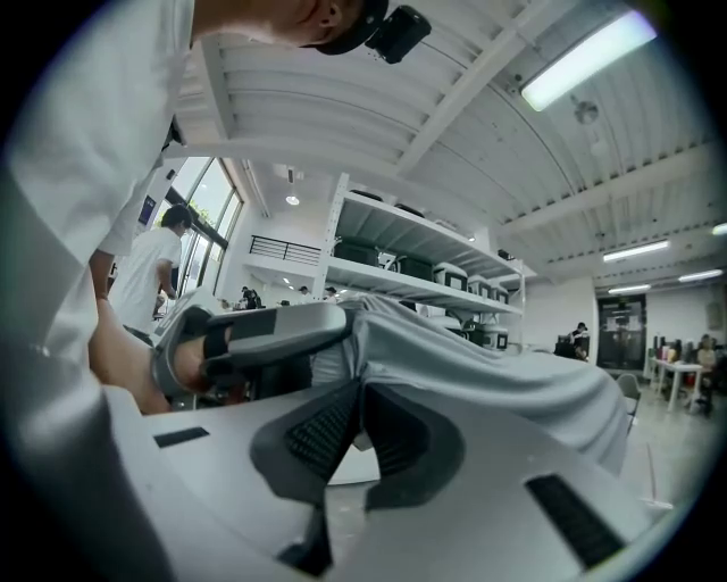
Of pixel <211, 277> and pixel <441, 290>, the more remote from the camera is pixel <211, 277>.
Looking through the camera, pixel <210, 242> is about 3.99 m away.
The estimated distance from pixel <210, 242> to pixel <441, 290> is 6.06 m.
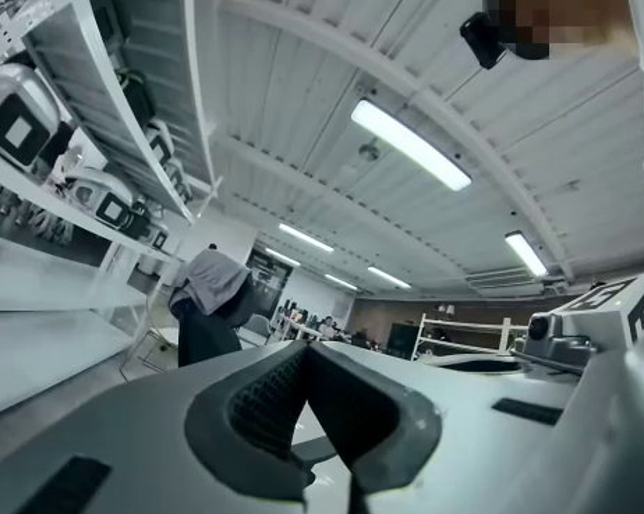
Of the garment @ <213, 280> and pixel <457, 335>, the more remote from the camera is pixel <457, 335>.
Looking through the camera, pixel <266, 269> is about 4.82 m away.
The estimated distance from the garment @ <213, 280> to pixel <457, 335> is 4.98 m.
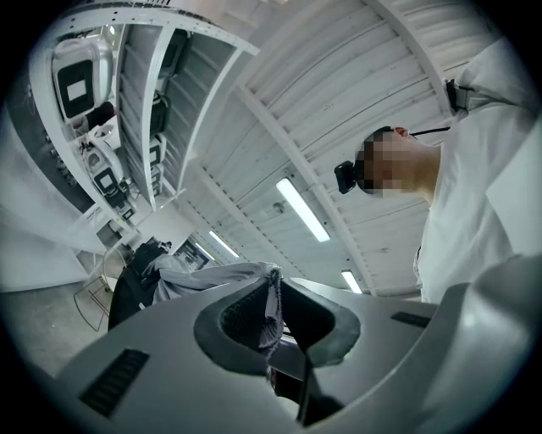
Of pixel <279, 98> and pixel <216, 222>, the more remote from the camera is pixel <216, 222>.
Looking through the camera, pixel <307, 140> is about 1.45 m away.
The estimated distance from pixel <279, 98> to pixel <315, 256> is 3.03 m.
